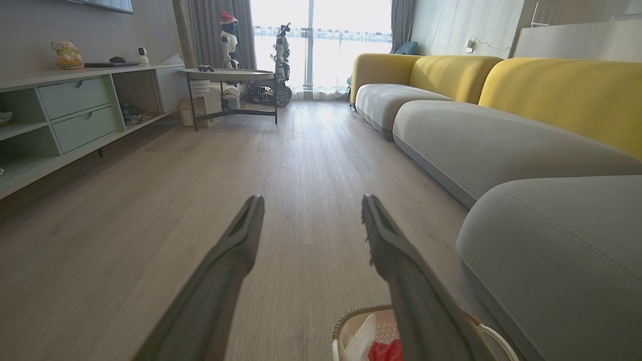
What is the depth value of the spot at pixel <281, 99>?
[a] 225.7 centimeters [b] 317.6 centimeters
b
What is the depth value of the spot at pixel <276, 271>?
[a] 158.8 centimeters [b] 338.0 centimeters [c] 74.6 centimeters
c
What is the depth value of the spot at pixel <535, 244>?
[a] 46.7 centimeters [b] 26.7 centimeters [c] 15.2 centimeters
a
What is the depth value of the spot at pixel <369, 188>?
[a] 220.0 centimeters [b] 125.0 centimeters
b
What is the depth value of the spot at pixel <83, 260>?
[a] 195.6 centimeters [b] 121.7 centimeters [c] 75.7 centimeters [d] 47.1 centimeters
c
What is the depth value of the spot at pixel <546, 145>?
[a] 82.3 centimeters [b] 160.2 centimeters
a
